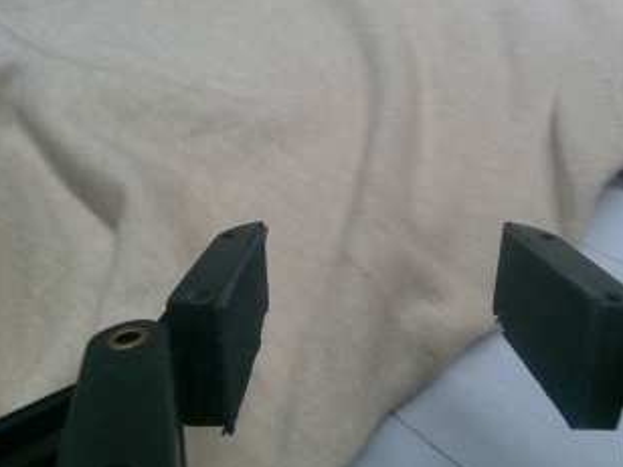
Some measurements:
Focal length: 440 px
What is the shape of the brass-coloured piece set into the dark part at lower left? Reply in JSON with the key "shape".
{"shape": "ring"}

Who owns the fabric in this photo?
I can't tell from the photo who owns it.

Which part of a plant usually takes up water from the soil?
The roots usually take up water from the soil.

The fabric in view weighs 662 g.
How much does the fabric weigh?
662 g

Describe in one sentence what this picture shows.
A wrinkled beige cloth lies on a pale surface with thin dark lines, seen between the black jaws of a gripper.

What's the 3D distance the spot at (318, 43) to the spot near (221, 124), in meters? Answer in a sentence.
The distance of the spot at (318, 43) from the spot near (221, 124) is about 0.081 metres.

